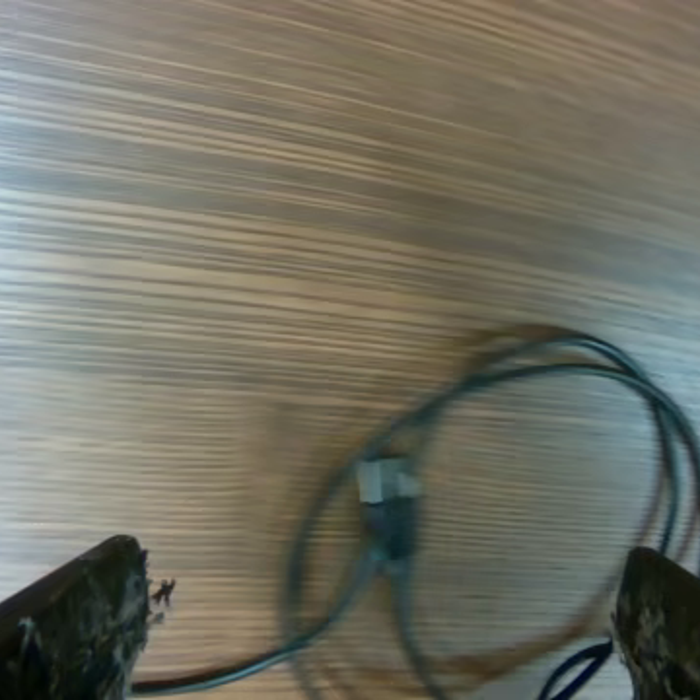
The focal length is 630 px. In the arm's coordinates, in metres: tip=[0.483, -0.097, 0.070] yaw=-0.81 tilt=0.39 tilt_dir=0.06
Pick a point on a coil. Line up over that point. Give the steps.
Coil: pixel (389, 483)
Going straight down, the gripper lands at: (313, 427)
Error right in the image ≈ 0.022 m
Error up in the image ≈ -0.019 m
Image right, in the arm's axes = (cos(yaw), sin(yaw)) = (cos(-0.81), sin(-0.81)) = (0.689, -0.724)
Image up, in the arm's axes = (-sin(yaw), cos(yaw)) = (0.724, 0.689)
Move = error right * image right + error up * image up = 0.022 * (0.689, -0.724) + (-0.019) * (0.724, 0.689) = (0.001, -0.029) m
Target = tip + move = (0.483, -0.097) + (0.001, -0.029) = (0.484, -0.126) m
Length of the move = sqrt(0.001^2 + (-0.029)^2) = 0.029 m
Lined up before moving (within 0.02 m)? 0.029 >= 0.02, so no
